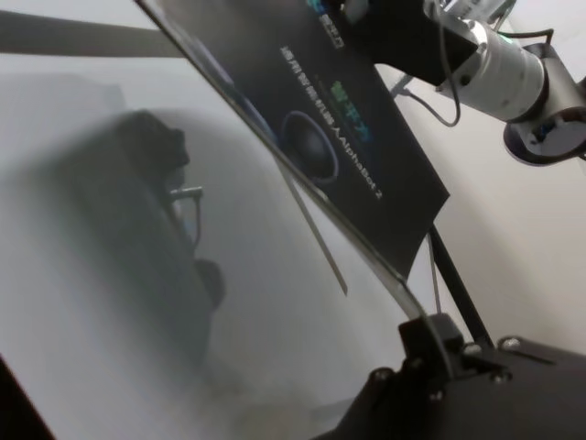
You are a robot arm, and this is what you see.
Is the surface at x=106, y=326 farther from the camera than the surface at x=197, y=379? Return a boolean.
False
The surface at x=290, y=280 and the surface at x=245, y=305: which one is nearer to the camera?
The surface at x=245, y=305, I think.
I'd like the distance from the camera to the surface at x=285, y=287.
The camera is 311 mm from the surface at x=285, y=287.
Compute the norm of the vector from the surface at x=285, y=287 to the surface at x=182, y=404.
Close to 133 mm.
The surface at x=217, y=392 — depth?
206 mm from the camera.
Where along the depth axis is the surface at x=182, y=404, counting from the camera?
It's 185 mm away.
